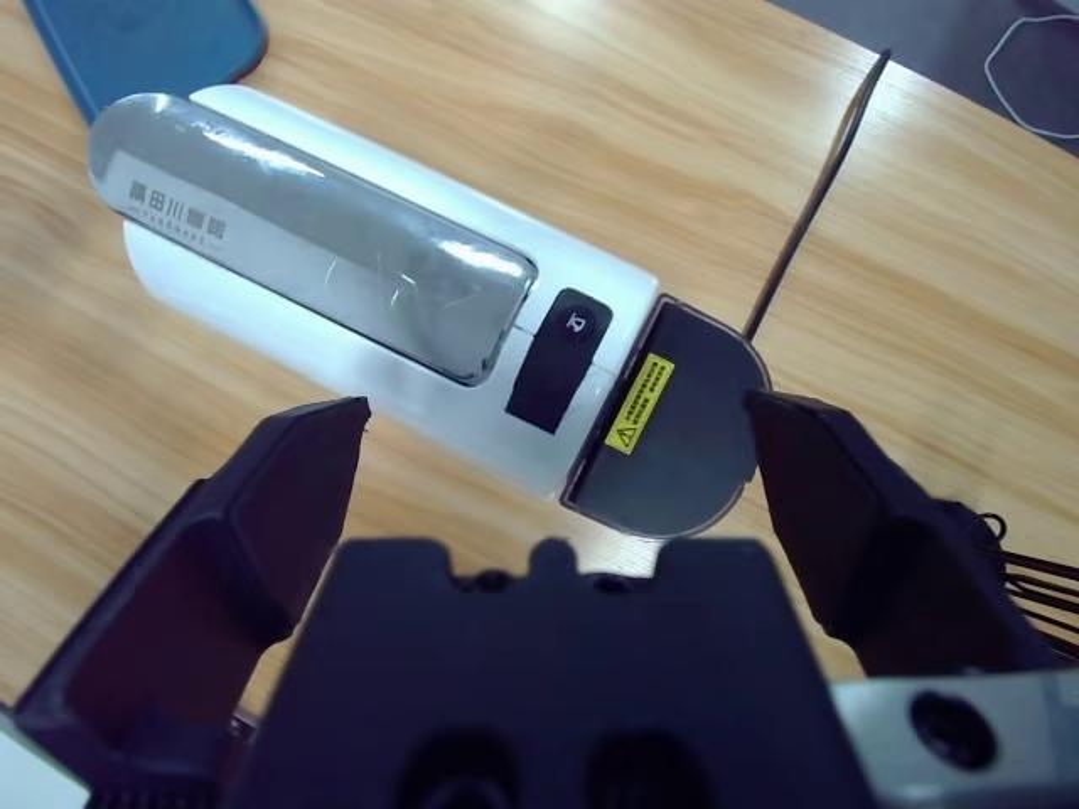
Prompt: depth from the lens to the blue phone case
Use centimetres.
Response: 41 cm

